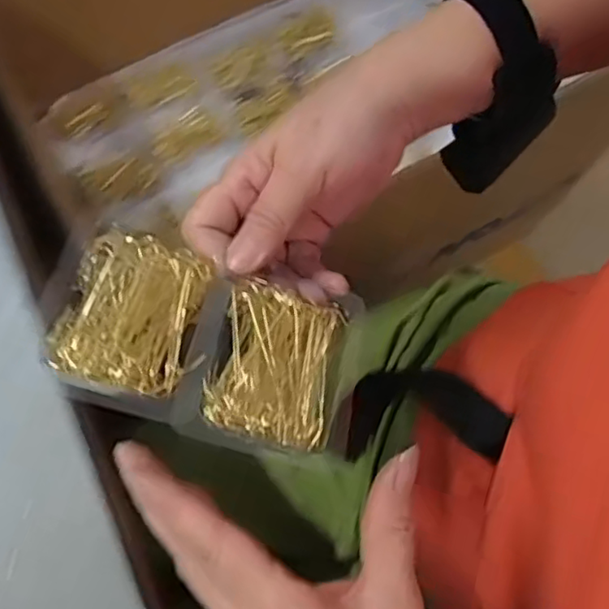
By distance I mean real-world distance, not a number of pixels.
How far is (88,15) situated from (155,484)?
118.3 cm

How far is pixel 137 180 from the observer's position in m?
0.625

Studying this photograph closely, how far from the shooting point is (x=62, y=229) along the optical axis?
0.429 meters

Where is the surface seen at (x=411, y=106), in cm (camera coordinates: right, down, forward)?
(5.3, -9.8, 30.8)

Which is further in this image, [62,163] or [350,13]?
[350,13]

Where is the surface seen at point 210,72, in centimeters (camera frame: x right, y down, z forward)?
(-10.3, -25.4, 68.1)

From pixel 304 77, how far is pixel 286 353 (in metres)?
0.492

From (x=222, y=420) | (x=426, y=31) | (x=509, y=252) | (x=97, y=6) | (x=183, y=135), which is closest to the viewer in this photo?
(x=222, y=420)

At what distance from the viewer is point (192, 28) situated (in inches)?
46.54

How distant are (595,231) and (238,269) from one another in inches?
26.50

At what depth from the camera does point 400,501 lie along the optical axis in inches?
9.34

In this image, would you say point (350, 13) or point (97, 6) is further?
point (97, 6)

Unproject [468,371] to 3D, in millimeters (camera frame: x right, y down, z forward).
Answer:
(109, 45, 413)

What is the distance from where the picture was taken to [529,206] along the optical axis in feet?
2.653

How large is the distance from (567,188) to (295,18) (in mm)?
398

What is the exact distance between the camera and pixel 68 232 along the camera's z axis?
0.434 m

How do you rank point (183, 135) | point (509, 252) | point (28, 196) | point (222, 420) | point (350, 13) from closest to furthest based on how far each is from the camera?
point (222, 420) < point (28, 196) < point (183, 135) < point (350, 13) < point (509, 252)

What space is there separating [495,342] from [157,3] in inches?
39.62

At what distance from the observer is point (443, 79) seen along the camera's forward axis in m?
0.311

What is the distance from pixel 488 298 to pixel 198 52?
419 mm

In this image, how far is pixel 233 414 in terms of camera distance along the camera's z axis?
0.254m

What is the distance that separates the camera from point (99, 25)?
1198mm
